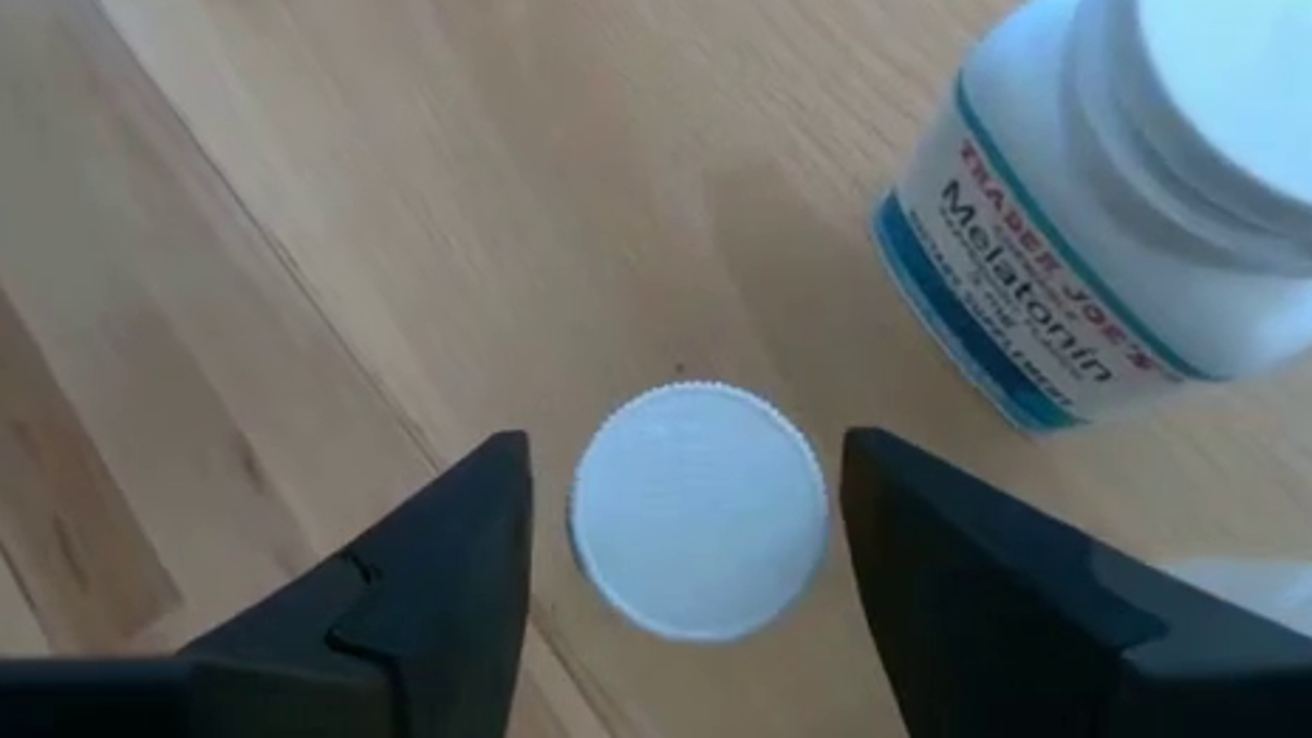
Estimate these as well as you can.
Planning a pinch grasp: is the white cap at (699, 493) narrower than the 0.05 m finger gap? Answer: Yes
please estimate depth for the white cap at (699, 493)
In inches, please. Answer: The depth is 3.7 in.
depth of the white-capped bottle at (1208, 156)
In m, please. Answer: It's roughly 0.078 m from the lens.
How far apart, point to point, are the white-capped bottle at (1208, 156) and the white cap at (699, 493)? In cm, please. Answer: Best guess: 5.5 cm.
